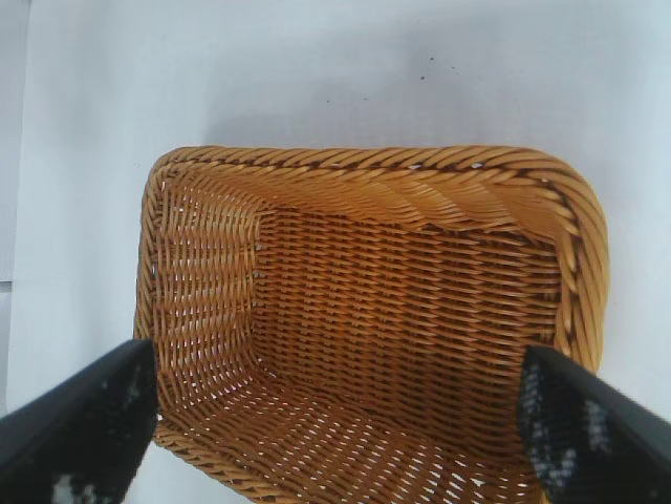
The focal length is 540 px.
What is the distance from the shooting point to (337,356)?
0.347 m

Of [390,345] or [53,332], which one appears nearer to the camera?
[390,345]

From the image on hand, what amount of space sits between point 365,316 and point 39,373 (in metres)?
0.440

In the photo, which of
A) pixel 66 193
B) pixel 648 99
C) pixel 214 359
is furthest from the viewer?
pixel 66 193

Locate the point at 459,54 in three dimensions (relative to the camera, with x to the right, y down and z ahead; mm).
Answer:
(69, -107, 311)

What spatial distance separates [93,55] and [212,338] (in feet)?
1.084

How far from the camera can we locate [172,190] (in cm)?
33.4

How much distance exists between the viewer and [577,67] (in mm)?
276

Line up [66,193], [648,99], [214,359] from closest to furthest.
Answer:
[648,99] → [214,359] → [66,193]

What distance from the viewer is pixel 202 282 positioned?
35.9 centimetres

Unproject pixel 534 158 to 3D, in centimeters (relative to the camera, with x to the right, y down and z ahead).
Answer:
(7.0, -3.0, 19.6)

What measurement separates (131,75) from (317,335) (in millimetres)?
305

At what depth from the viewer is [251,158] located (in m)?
0.291

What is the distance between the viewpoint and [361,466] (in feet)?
0.963

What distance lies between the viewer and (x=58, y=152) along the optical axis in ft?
1.867

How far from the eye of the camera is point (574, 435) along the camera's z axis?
10.0 cm

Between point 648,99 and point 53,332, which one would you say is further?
point 53,332

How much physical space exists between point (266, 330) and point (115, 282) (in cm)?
20.0

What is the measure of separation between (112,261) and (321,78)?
0.910ft

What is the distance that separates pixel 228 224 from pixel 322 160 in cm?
13.0

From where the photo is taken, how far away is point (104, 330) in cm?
52.0

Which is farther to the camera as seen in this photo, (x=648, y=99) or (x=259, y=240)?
(x=259, y=240)

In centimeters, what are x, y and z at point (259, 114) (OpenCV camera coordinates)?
(-5.9, -9.4, 40.2)
